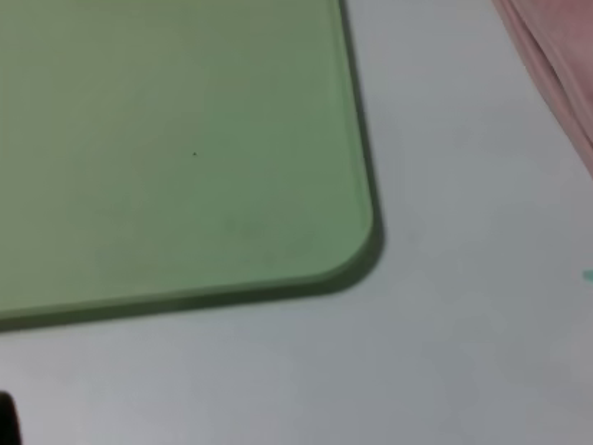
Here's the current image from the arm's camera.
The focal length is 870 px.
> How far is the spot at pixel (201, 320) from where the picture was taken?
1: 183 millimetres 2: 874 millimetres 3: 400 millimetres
3
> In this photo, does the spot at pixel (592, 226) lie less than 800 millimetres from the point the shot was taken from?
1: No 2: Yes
2
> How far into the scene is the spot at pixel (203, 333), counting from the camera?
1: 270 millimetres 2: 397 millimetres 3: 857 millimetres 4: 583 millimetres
2
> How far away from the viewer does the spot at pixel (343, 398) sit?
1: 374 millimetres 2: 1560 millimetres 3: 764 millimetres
1
